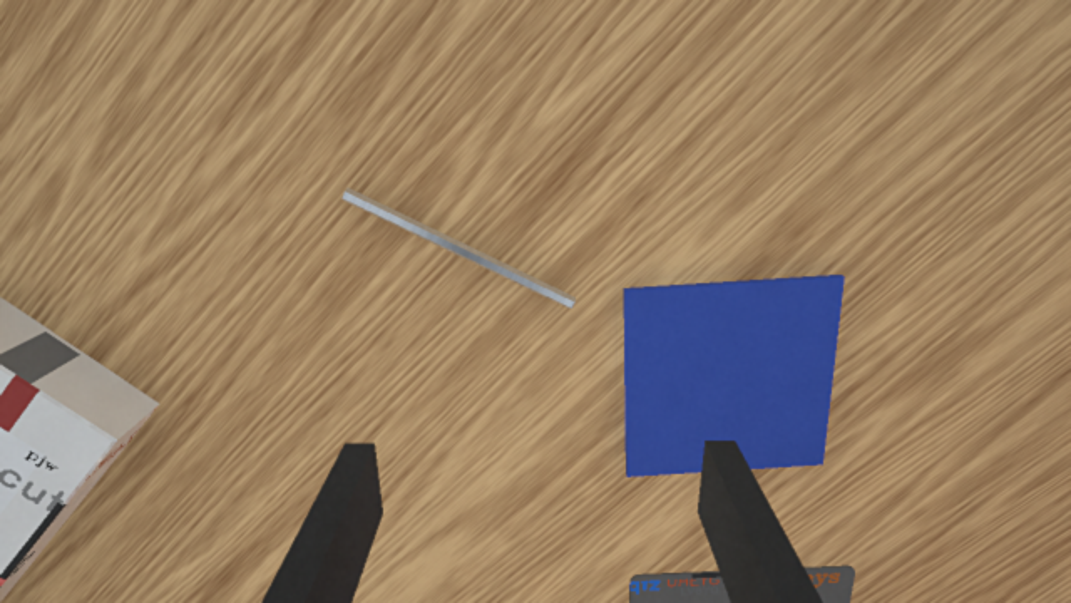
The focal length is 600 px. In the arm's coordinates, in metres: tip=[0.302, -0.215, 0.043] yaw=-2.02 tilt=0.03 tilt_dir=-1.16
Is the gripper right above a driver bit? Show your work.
Driver bit: at (457, 248)
Going straight down, the gripper lands at: (533, 335)
Offset right in the image ≈ -0.023 m
Offset up in the image ≈ 0.030 m
Image right, in the arm's axes = (cos(yaw), sin(yaw)) = (cos(-2.02), sin(-2.02)) = (-0.434, -0.901)
Image up, in the arm's axes = (-sin(yaw), cos(yaw)) = (0.901, -0.434)
Move = offset right × image right + offset up × image up = -0.023 × (-0.434, -0.901) + 0.030 × (0.901, -0.434) = (0.037, 0.008) m
Goal = tip + move = (0.302, -0.215) + (0.037, 0.008) = (0.339, -0.207) m
Distance to move = √(0.037² + 0.008²) = 0.038 m
Lined up (within 0.02 m)? 0.038 ≥ 0.02, so no
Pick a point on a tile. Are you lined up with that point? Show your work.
Tile: at (730, 371)
Going straight down, the gripper lands at: (533, 335)
Offset right in the image ≈ 0.065 m
Offset up in the image ≈ -0.012 m
Image right, in the arm's axes = (cos(yaw), sin(yaw)) = (cos(-2.02), sin(-2.02)) = (-0.434, -0.901)
Image up, in the arm's axes = (-sin(yaw), cos(yaw)) = (0.901, -0.434)
Move = offset right × image right + offset up × image up = 0.065 × (-0.434, -0.901) + (-0.012) × (0.901, -0.434) = (-0.039, -0.053) m
Goal = tip + move = (0.302, -0.215) + (-0.039, -0.053) = (0.263, -0.268) m
Distance to move = √((-0.039)² + (-0.053)²) = 0.066 m
Lined up (within 0.02 m)? 0.066 ≥ 0.02, so no
